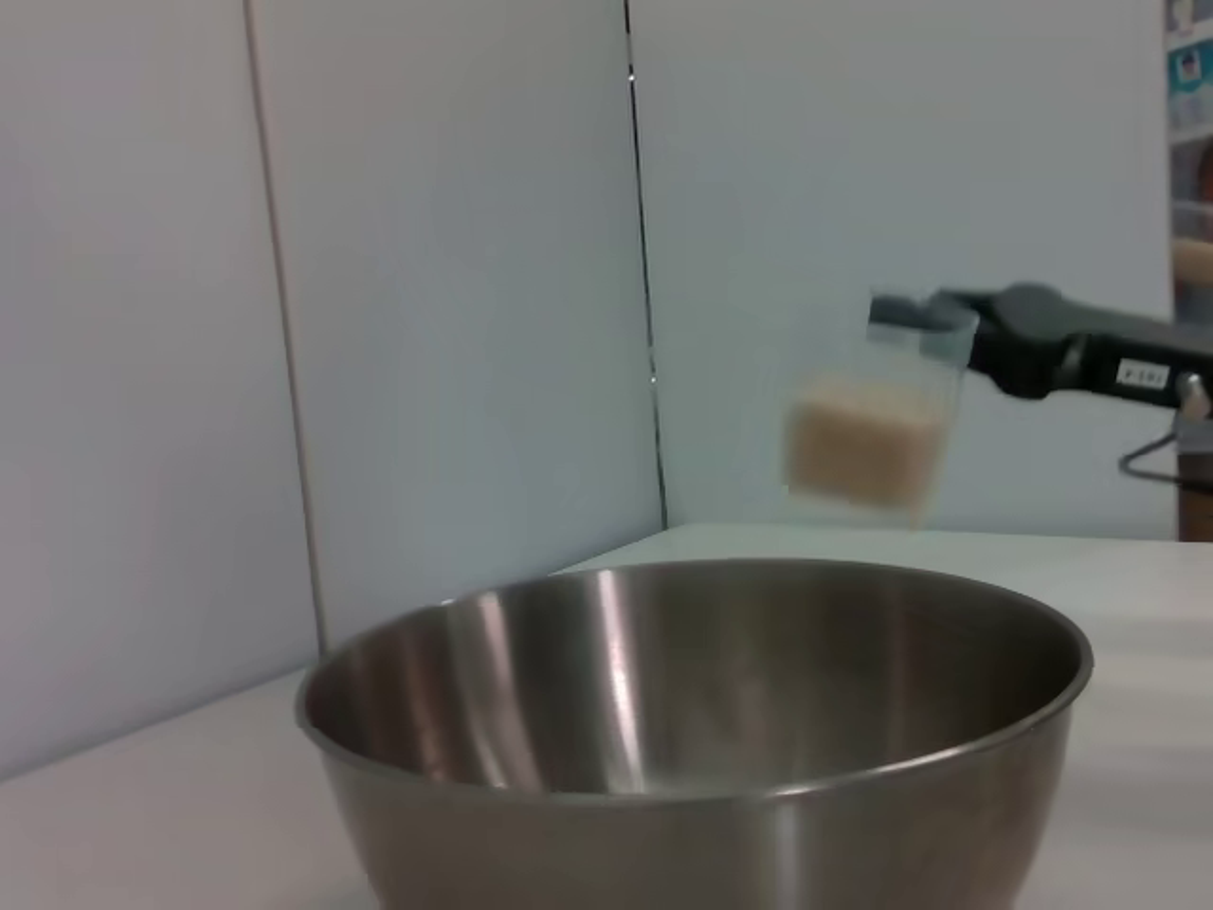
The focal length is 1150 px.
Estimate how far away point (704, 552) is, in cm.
88.1
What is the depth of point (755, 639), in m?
0.436
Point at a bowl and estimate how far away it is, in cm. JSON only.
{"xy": [704, 728], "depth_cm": 43.1}
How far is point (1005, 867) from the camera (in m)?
0.273
